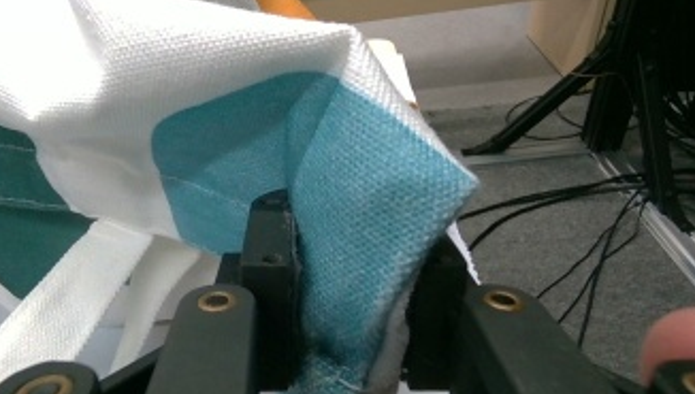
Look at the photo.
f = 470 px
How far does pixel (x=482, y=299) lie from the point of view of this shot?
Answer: about 75mm
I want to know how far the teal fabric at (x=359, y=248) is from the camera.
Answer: about 83mm
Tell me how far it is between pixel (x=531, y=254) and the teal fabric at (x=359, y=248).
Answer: about 1174mm
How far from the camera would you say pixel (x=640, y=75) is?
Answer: about 1225mm
